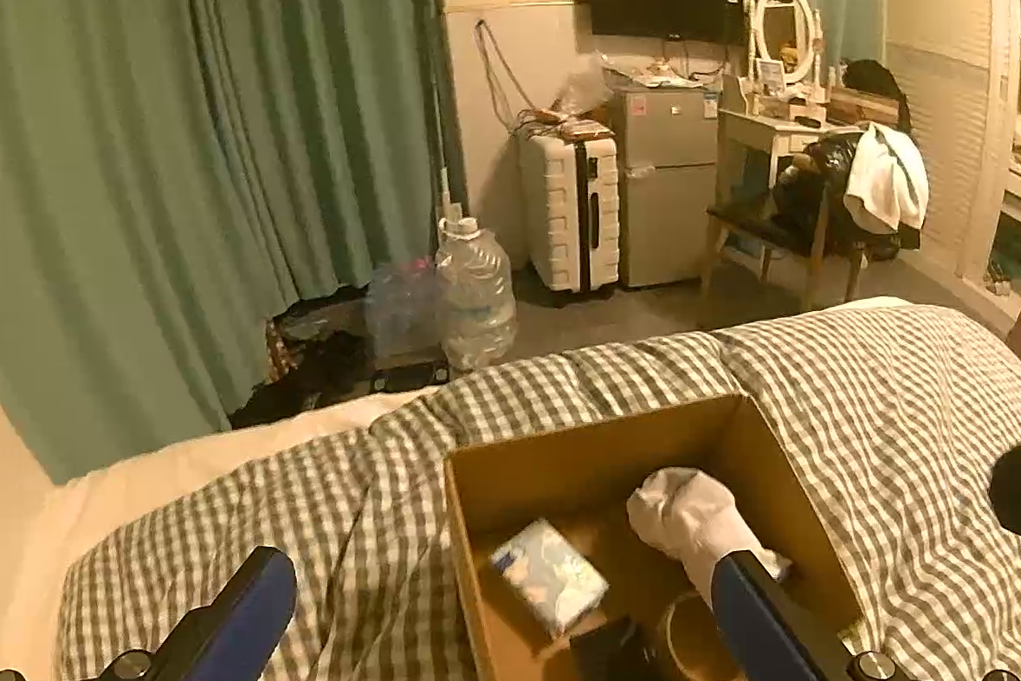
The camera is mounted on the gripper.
Out of the open cardboard box and the white suitcase, which is closer in? The open cardboard box.
The small fridge or the tape roll: which one is farther away from the camera? The small fridge.
How wide must the gripper open to fit around the blue-white tissue pack? (Unit: centimetres) A rough figure will do. Say it as you would aloud. Five centimetres.
Quick one: depth of the white sock? (Unit: centimetres) A rough figure will do. Say it as you would aloud. Thirty-four centimetres.
